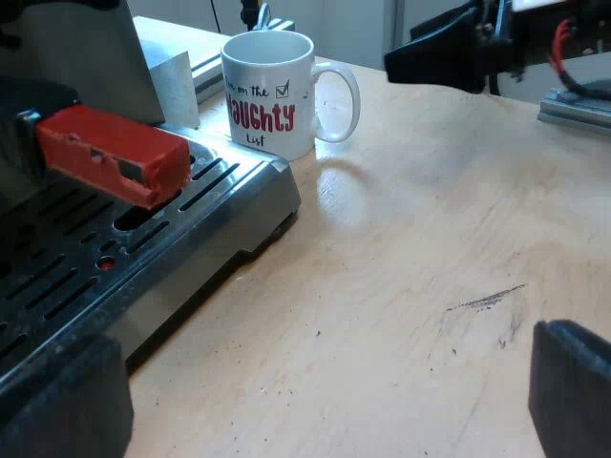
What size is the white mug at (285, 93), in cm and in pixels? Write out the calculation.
True span ~ 11.6 cm
Edges: (227, 101), (357, 84)
Apparent span = sqrt((357 - 227)**2 + (101 - 84)**2) = 131 px
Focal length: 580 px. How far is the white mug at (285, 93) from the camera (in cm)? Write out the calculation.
Depth = focal length * true span / apparent span = 580 * 11.6 / 131 = 51.4 cm
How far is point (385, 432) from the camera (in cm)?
31.3
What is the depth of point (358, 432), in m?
0.313
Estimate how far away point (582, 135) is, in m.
0.565
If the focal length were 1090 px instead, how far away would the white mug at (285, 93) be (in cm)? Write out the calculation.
Depth = focal length * true span / apparent span = 1090 * 11.6 / 131 = 96.5 cm
